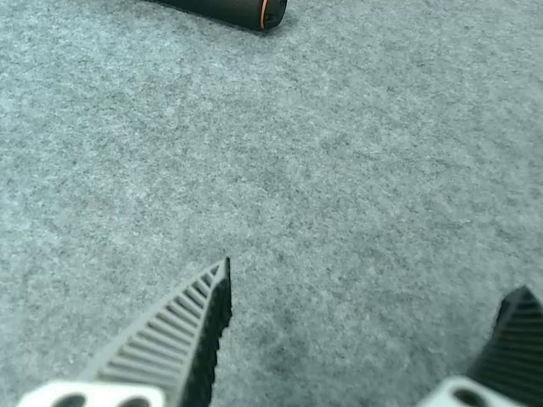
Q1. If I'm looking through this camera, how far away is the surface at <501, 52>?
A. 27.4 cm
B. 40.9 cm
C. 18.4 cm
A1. A. 27.4 cm

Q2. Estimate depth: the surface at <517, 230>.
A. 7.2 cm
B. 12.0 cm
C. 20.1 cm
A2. C. 20.1 cm

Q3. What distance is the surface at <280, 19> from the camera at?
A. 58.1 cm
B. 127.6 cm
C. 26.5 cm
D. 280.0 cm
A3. C. 26.5 cm

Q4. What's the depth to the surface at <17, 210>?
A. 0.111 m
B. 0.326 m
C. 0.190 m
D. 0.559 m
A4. C. 0.190 m

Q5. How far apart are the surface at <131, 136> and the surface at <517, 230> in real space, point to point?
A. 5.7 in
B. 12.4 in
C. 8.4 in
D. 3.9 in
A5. C. 8.4 in

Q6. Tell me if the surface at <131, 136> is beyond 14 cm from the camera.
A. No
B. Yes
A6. B. Yes

